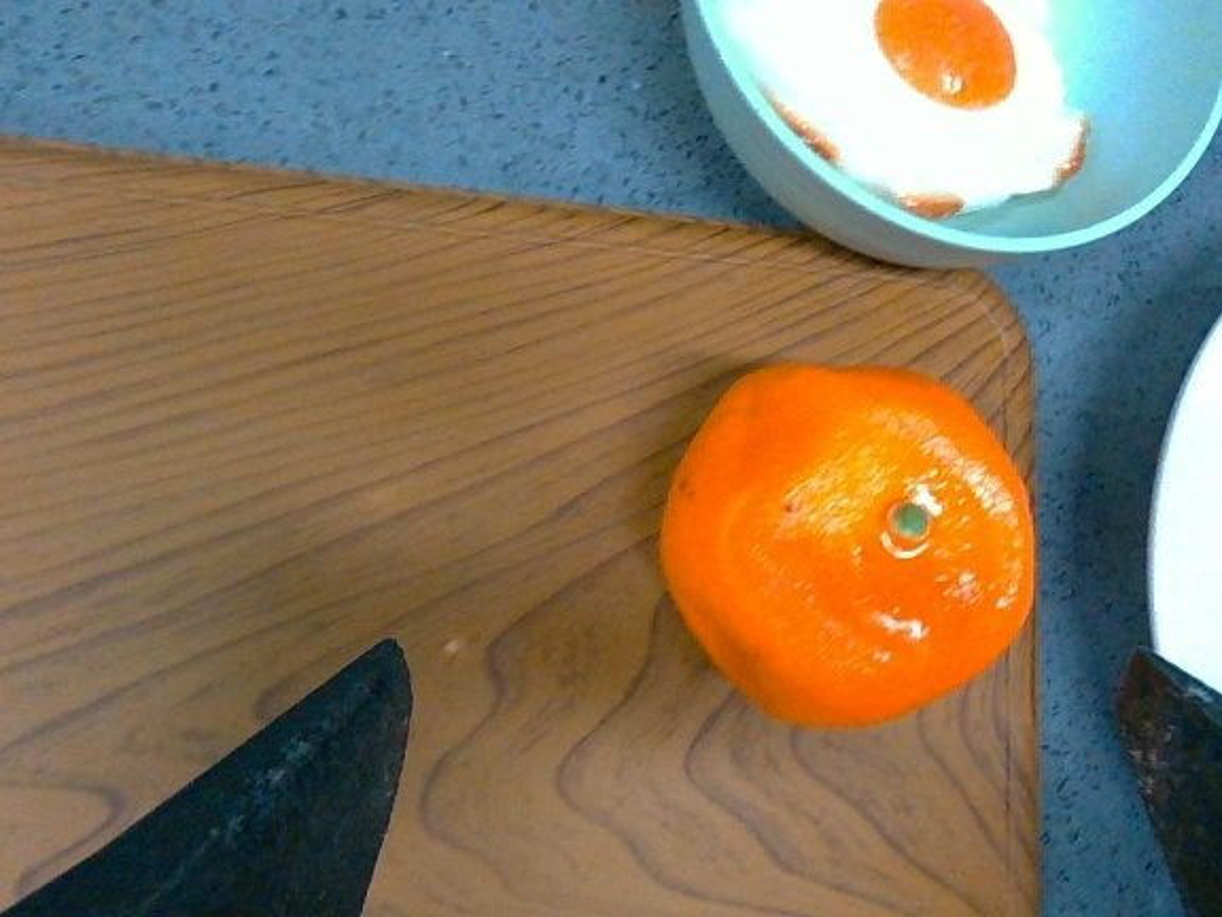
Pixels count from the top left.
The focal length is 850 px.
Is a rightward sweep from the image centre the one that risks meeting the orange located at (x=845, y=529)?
yes

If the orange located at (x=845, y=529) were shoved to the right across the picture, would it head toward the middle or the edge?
the edge

